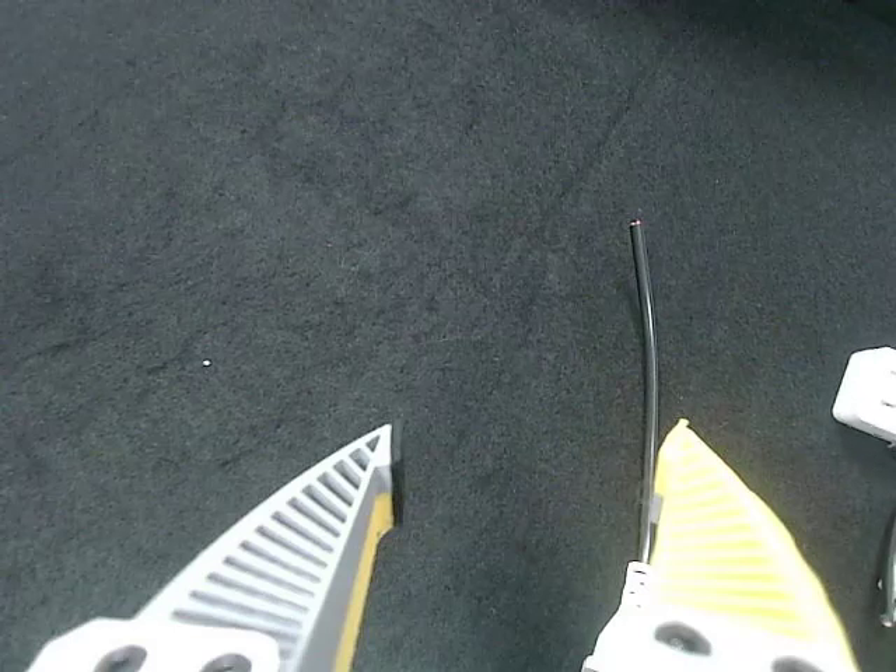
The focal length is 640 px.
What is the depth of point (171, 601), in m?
0.080
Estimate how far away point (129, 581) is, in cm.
18.9
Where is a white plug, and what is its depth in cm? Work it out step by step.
Pixel: (865, 398)
Opposite edges: (864, 350), (864, 431)
Size in the image = 431 - 350 = 81 px
Real size ~ 3.1 cm
Distance = focal length * real size / size in the image = 640 * 3.1 / 81 = 24.5 cm
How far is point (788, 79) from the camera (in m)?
0.318
